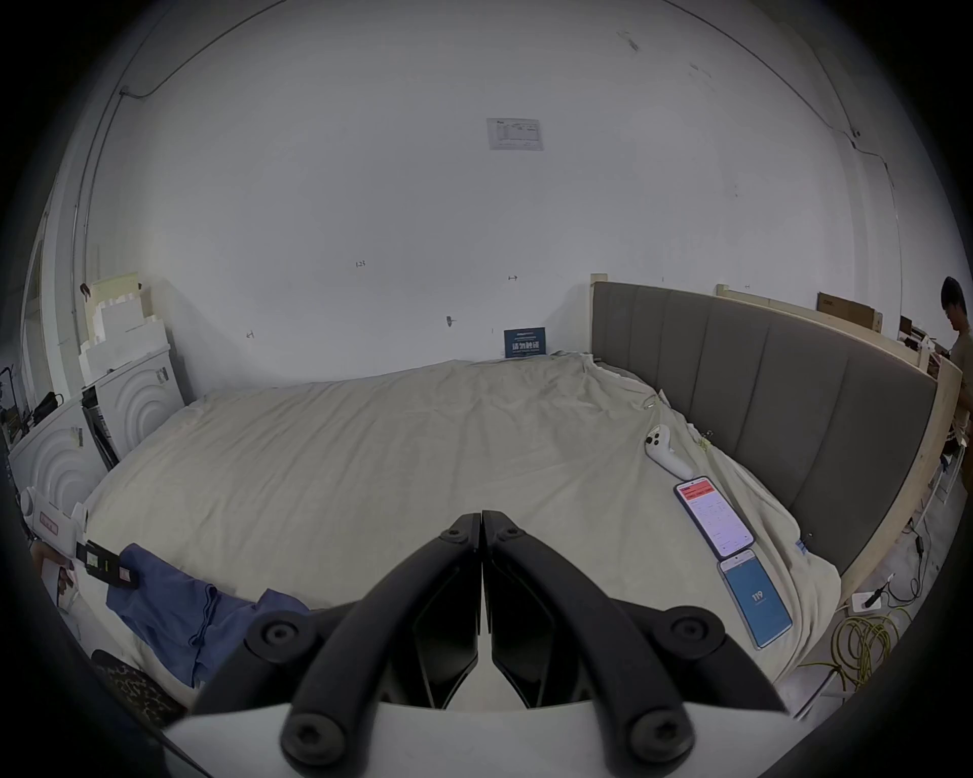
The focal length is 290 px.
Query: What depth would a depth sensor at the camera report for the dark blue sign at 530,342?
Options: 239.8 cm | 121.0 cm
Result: 121.0 cm
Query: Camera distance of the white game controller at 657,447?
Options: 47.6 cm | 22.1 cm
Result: 47.6 cm
